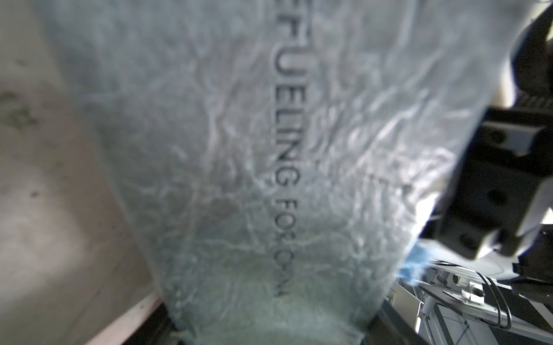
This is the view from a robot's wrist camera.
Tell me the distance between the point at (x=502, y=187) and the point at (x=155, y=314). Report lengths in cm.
14.7 cm
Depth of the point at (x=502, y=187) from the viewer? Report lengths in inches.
3.4 in
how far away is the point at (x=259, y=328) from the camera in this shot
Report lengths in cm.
6.6 cm
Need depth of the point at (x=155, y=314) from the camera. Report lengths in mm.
65 mm
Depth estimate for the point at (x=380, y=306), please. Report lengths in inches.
2.7 in
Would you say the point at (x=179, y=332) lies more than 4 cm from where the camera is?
yes
